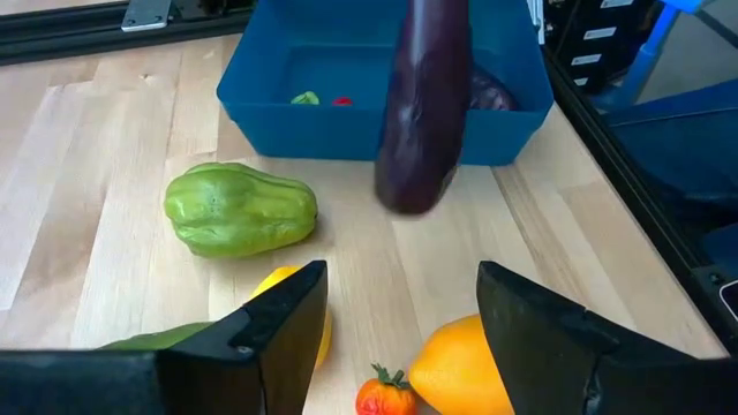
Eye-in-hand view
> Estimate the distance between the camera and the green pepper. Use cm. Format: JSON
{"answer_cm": 24.6}
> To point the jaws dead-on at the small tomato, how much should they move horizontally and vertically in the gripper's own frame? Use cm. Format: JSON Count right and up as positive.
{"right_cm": -0.3, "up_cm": -10.5}
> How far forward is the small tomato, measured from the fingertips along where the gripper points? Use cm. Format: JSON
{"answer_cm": 5.7}
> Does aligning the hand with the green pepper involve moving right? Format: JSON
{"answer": false}
